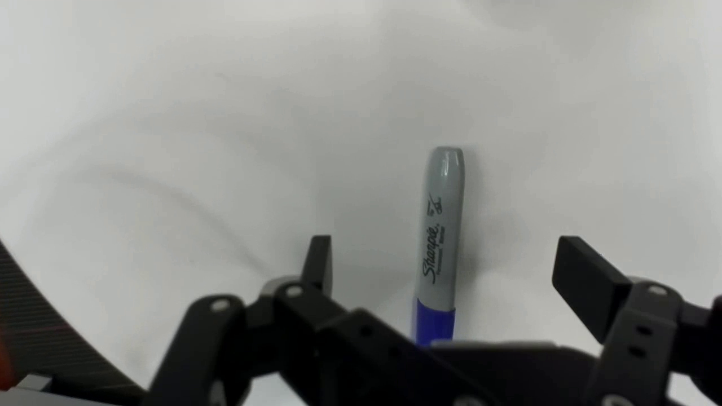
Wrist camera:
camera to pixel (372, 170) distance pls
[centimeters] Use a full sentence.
Measured from the camera, pixel (372, 170) is 21.9 cm away.

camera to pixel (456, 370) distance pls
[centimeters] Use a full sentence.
Measured from the camera, pixel (456, 370) is 8.0 cm away.

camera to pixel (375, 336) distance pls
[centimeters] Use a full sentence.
Measured from the camera, pixel (375, 336) is 9.0 cm away.

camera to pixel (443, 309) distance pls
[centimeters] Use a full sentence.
Measured from the camera, pixel (443, 309) is 22.3 cm away.

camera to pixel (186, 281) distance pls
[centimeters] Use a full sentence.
Measured from the camera, pixel (186, 281) is 23.0 cm away.

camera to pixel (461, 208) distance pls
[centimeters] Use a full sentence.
Measured from the camera, pixel (461, 208) is 21.4 cm away.

